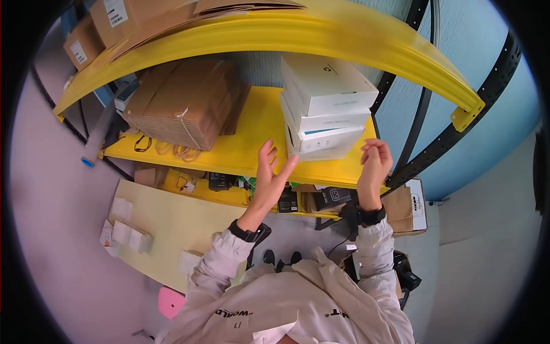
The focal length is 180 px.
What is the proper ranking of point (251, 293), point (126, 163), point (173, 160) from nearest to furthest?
point (251, 293), point (173, 160), point (126, 163)

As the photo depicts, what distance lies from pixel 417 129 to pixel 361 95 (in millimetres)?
240

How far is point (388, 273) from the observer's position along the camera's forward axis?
305 millimetres

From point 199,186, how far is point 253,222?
75.4 centimetres

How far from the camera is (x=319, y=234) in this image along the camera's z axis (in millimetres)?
1473

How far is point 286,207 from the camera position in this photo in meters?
0.89

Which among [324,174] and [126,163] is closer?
[324,174]

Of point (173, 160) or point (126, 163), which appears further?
point (126, 163)

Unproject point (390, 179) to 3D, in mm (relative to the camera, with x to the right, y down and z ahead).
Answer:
(363, 31, 494)

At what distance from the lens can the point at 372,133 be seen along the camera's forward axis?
60.2 centimetres

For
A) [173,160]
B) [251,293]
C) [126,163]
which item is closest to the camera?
[251,293]

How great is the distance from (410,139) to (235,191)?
35.38 inches

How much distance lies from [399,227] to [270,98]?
3.946ft

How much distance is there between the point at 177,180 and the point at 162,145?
530 mm

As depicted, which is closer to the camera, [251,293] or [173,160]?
[251,293]

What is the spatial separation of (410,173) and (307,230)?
122.6 cm

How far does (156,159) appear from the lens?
54.1 cm

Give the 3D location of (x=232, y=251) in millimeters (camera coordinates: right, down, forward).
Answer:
(-104, 179, 349)

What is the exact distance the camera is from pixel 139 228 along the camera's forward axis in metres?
0.70

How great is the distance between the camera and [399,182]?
1.506 feet

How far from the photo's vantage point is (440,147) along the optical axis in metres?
0.28

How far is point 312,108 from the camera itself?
31.4 cm

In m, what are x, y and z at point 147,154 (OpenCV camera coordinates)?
(-0.515, -0.061, 0.541)
